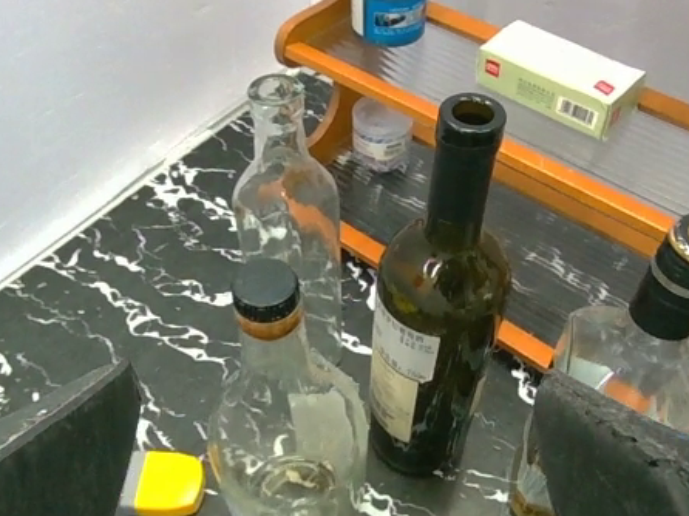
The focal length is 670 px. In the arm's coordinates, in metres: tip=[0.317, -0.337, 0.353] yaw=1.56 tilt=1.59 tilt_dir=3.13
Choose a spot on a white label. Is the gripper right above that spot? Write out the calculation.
White label: pixel (405, 351)
Spot straight below the gripper: below the picture
Error right in the picture ≈ 0.040 m
Error up in the picture ≈ 0.138 m
Picture right, in the arm's axes = (cos(yaw), sin(yaw)) = (cos(1.56), sin(1.56)) = (0.011, 1.000)
Picture up, in the arm's axes = (-sin(yaw), cos(yaw)) = (-1.000, 0.011)
Move = error right · picture right + error up · picture up = 0.040 · (0.011, 1.000) + 0.138 · (-1.000, 0.011) = (-0.138, 0.042) m
Goal = tip + move = (0.317, -0.337) + (-0.138, 0.042) = (0.179, -0.295) m
Length of the move = √((-0.138)² + 0.042²) = 0.144 m
Lined up (within 0.02 m)? 0.144 ≥ 0.02, so no
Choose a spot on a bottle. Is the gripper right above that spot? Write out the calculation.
Bottle: pixel (442, 278)
Spot straight below the gripper: below the picture
Error right in the picture ≈ 0.054 m
Error up in the picture ≈ 0.148 m
Picture right, in the arm's axes = (cos(yaw), sin(yaw)) = (cos(1.56), sin(1.56)) = (0.011, 1.000)
Picture up, in the arm's axes = (-sin(yaw), cos(yaw)) = (-1.000, 0.011)
Move = error right · picture right + error up · picture up = 0.054 · (0.011, 1.000) + 0.148 · (-1.000, 0.011) = (-0.147, 0.056) m
Goal = tip + move = (0.317, -0.337) + (-0.147, 0.056) = (0.170, -0.281) m
Length of the move = √((-0.147)² + 0.056²) = 0.157 m
Lined up (within 0.02 m)? 0.157 ≥ 0.02, so no
